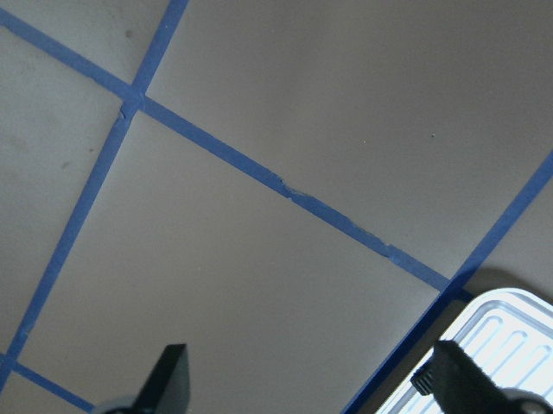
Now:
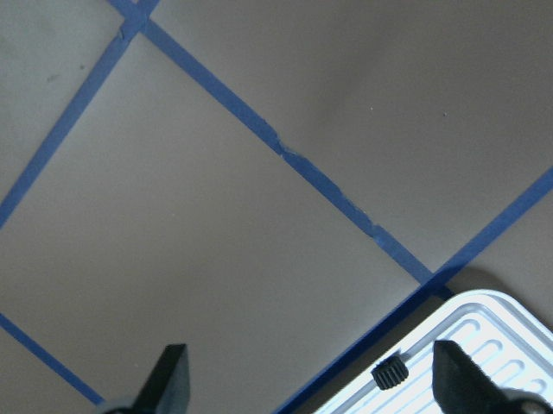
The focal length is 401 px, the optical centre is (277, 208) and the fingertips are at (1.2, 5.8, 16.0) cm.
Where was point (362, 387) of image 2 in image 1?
[403, 395]
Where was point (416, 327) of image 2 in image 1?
[445, 331]
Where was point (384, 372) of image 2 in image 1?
[422, 378]
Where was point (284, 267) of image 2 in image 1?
[311, 298]
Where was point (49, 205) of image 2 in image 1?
[83, 279]
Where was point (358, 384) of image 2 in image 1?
[400, 392]
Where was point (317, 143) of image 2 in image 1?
[320, 181]
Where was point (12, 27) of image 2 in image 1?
[20, 125]
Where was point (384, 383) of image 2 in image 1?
[423, 388]
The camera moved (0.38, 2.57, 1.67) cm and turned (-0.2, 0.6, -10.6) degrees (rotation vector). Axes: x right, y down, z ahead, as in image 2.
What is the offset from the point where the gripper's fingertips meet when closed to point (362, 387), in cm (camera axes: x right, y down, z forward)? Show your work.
In image 1: (403, 395)
Lens distortion: small
With the camera's turn undone = (403, 395) rotated by (0.2, -0.6, 10.6) degrees = (362, 412)
Parallax in y = 412 − 387 = 25 px
Pixels from centre = 412 − 208 = 204 px
Depth = (focal length × move down − pixels from centre × move ahead) / parallax = (401 × 2.57 − 204 × 1.67) / 25 = (1030.57 − 340.68) / 25 = 689.89 / 25 = 27.6 cm
Right of the camera = (x − centre x) × depth / focal length = (362 − 277) × 27.6 / 401 = 5.9 cm
Down from the camera = (y − centre y) × depth / focal length = (387 − 208) × 27.6 / 401 = 12.3 cm
Offset = (right, down, depth) − fingertips = (5.9, 12.3, 27.6) − (1.2, 5.8, 16.0) = (4.7, 6.5, 11.6) cm
Between the fingers? no
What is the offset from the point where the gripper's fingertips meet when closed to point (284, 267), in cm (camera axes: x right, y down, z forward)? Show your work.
In image 1: (311, 298)
Lens distortion: small
With the camera's turn undone = (311, 298) rotated by (0.2, -0.6, 10.6) degrees = (290, 301)
Parallax in y = 301 − 267 = 34 px
Pixels from centre = 301 − 208 = 93 px
Depth = (focal length × move down − pixels from centre × move ahead) / parallax = (401 × 2.57 − 93 × 1.67) / 34 = (1030.57 − 155.31) / 34 = 875.26 / 34 = 25.7 cm
Right of the camera = (x − centre x) × depth / focal length = (284 − 277) × 25.7 / 401 = 0.4 cm
Down from the camera = (y − centre y) × depth / focal length = (267 − 208) × 25.7 / 401 = 3.8 cm
Offset = (right, down, depth) − fingertips = (0.4, 3.8, 25.7) − (1.2, 5.8, 16.0) = (-0.8, -2.0, 9.7) cm
Between the fingers? no
